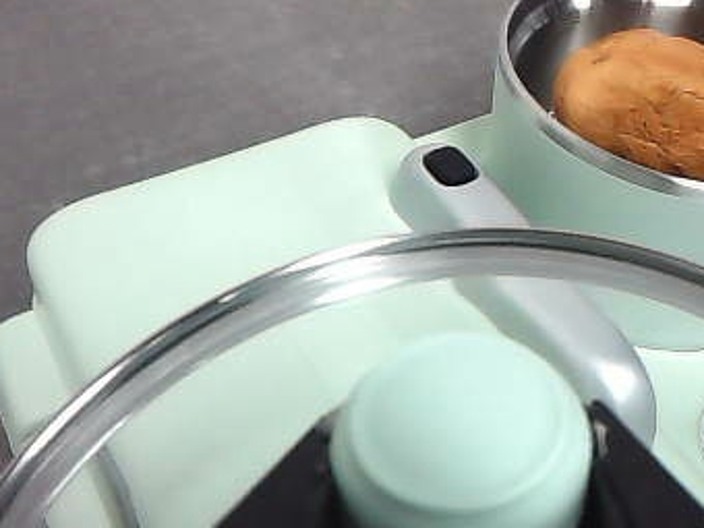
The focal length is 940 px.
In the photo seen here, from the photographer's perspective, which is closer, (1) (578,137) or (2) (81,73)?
(1) (578,137)

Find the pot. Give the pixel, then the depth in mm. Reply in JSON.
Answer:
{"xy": [634, 203], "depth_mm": 333}

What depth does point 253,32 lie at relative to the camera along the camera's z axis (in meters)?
0.62

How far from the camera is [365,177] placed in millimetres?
401

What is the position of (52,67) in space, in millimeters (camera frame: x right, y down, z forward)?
(-178, -119, 587)

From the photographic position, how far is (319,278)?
0.19 meters

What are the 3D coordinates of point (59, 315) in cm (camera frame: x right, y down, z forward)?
(-10.3, 1.8, 35.3)

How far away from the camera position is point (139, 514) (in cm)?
30.5

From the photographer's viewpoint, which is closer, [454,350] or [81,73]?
[454,350]

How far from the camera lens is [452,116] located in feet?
1.85

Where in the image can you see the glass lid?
[468,462]

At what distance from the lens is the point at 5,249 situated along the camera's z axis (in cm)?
48.8

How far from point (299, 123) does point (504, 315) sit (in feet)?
0.86

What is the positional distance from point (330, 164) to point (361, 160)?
0.01 metres

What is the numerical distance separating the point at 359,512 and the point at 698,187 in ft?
0.82

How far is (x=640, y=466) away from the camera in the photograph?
0.10 m

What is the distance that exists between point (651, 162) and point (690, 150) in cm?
1.7

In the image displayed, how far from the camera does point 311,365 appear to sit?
336 millimetres

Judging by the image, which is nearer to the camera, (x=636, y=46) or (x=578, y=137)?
(x=578, y=137)
